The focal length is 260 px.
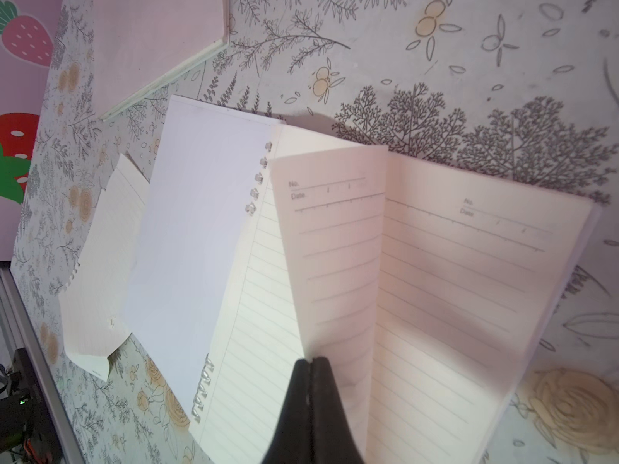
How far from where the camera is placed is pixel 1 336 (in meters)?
0.490

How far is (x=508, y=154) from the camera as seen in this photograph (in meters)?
0.111

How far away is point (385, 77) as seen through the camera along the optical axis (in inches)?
5.46

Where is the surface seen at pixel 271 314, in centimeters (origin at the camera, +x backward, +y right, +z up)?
(-17.3, -2.5, -5.1)

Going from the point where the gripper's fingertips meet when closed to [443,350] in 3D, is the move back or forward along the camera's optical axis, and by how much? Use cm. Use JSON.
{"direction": "forward", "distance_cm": 2.6}

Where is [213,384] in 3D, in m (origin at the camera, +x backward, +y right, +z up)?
(-0.199, -0.073, -0.108)

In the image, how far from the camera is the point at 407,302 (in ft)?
0.427

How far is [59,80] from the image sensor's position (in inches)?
15.48

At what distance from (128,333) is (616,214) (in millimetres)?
357

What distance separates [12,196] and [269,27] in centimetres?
62.8

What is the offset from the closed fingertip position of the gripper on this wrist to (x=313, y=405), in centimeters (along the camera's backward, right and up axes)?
(2.3, 0.0, 0.4)

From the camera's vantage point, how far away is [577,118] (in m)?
0.100

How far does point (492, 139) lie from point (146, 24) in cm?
33.6

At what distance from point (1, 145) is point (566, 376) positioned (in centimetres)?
76.2

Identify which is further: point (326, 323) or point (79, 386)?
point (79, 386)

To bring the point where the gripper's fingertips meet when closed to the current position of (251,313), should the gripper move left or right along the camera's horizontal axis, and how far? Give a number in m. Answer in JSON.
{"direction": "left", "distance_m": 0.041}

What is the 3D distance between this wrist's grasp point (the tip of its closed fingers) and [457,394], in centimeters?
7.2

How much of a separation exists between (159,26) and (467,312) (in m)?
0.340

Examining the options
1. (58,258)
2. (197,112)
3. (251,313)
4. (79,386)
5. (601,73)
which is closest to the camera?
(601,73)

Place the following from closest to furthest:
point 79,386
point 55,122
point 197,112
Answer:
point 197,112, point 79,386, point 55,122

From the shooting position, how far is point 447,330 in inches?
4.77

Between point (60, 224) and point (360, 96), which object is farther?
point (60, 224)

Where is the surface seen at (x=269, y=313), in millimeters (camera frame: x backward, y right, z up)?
(-174, -26, -50)

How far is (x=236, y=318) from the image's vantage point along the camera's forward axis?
18.9 centimetres

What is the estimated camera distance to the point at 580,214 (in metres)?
0.099

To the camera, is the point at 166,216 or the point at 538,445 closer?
the point at 538,445

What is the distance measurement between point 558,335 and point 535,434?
38 millimetres
